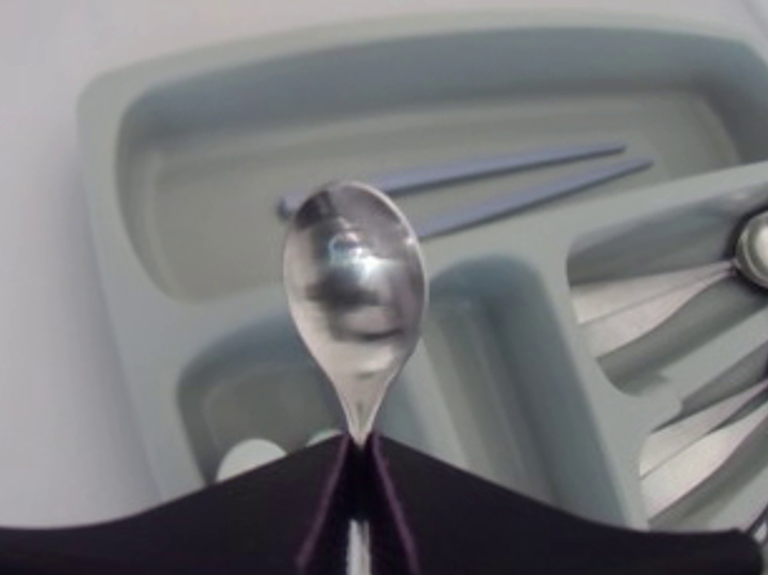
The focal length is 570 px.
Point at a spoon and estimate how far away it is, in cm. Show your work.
Position in the image: (352, 254)
Opposite edges: (331, 187), (383, 395)
Apparent size = √((383 - 331)² + (395 - 187)²) = 214 px
True size ≈ 3.8 cm
Distance = focal length × true size / apparent size = 570 × 3.8 / 214 = 10.1 cm
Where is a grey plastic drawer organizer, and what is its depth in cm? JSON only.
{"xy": [224, 126], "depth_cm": 18.9}
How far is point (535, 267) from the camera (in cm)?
16.3
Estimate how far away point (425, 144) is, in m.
0.22
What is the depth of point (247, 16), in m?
0.22
